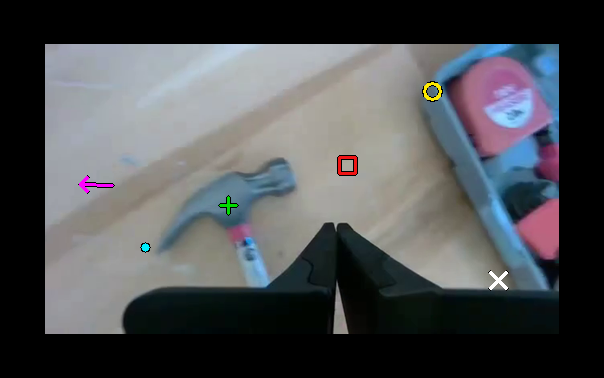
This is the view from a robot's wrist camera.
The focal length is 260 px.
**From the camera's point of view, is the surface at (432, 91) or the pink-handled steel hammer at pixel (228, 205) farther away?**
surface at (432, 91)

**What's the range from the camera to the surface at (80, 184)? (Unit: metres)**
0.126

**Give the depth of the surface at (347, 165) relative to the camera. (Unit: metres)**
0.163

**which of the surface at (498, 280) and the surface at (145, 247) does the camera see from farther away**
surface at (498, 280)

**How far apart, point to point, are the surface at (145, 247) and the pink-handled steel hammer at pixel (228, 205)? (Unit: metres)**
0.046

